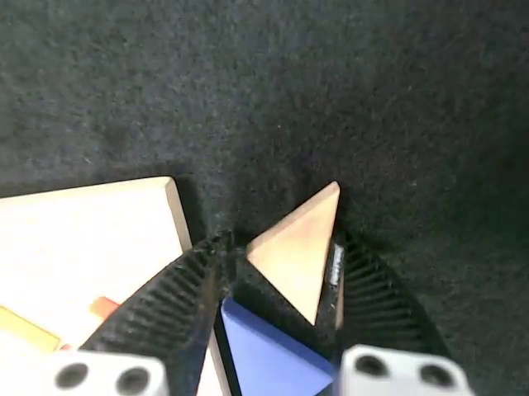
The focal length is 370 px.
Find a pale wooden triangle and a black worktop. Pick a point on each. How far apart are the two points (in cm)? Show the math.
Pale wooden triangle: pixel (299, 243), depth ≈ 11.4 cm
Black worktop: pixel (331, 100), depth ≈ 10.0 cm
Offset in the image plane ≈ 4.1 cm
Depth offset = 11.4 - 10.0 = 1.4 cm
Total distance = √(offset in the image plane² + depth offset²) = √(4.1² + 1.4²) = 4.3 cm
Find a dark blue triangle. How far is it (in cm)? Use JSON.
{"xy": [264, 351], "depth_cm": 13.0}
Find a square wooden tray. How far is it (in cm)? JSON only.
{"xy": [108, 222], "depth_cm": 11.7}
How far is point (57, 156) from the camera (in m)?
0.115
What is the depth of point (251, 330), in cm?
12.7
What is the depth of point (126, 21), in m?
0.098
